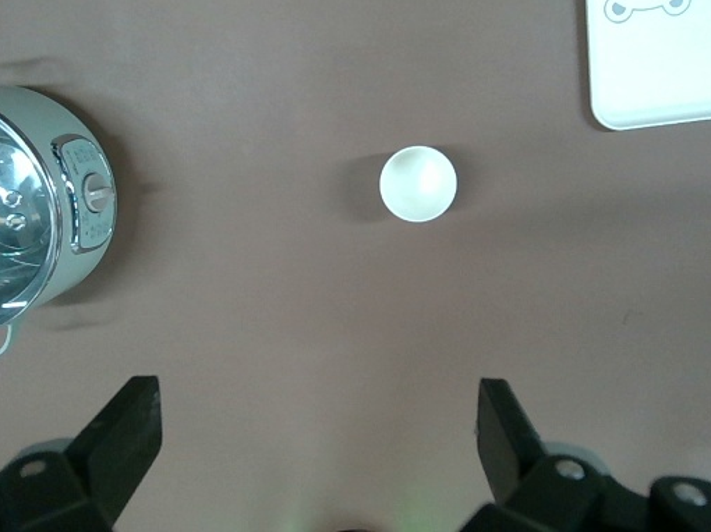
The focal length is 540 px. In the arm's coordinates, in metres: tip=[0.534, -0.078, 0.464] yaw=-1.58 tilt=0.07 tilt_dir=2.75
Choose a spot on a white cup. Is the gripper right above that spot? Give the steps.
White cup: at (418, 180)
Going straight down, the gripper lands at: (354, 196)
Error right in the image ≈ 0.071 m
Error up in the image ≈ 0.022 m
Image right, in the arm's axes = (cos(yaw), sin(yaw)) = (cos(-1.58), sin(-1.58)) = (-0.009, -1.000)
Image up, in the arm's axes = (-sin(yaw), cos(yaw)) = (1.000, -0.009)
Move = error right * image right + error up * image up = 0.071 * (-0.009, -1.000) + 0.022 * (1.000, -0.009) = (0.021, -0.071) m
Target = tip + move = (0.534, -0.078) + (0.021, -0.071) = (0.555, -0.149) m
Distance to move = sqrt(0.021^2 + (-0.071)^2) = 0.074 m
Lined up (within 0.02 m)? 0.074 >= 0.02, so no
